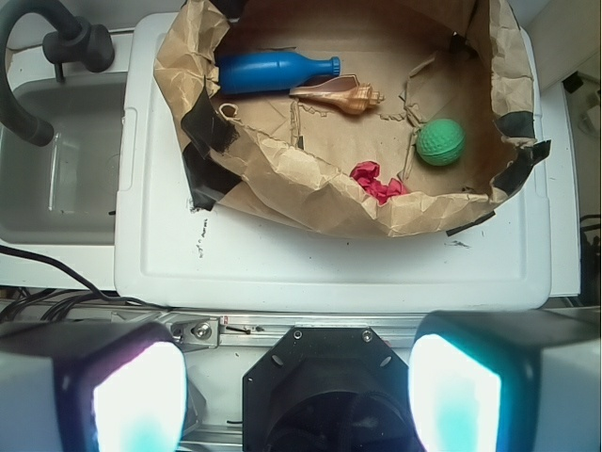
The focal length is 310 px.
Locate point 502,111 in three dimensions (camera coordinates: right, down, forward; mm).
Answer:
(136, -74, 184)

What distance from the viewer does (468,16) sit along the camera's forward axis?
0.207 metres

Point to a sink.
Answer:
[55,161]

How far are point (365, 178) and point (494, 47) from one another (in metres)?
0.122

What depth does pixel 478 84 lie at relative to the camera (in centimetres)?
24.3

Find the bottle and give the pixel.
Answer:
[273,71]

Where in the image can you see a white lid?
(321,267)

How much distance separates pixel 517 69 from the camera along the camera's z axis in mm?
181

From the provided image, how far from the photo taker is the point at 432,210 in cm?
18.3

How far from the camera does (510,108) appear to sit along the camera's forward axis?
0.598ft

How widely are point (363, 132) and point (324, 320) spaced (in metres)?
0.176

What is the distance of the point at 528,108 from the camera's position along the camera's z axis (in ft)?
0.589

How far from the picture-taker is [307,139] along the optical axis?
285 millimetres

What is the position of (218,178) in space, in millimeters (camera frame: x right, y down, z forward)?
(-51, -39, 233)

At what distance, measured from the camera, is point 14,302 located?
0.324 m

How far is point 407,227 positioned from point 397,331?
14.1 cm

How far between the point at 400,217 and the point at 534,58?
0.965ft
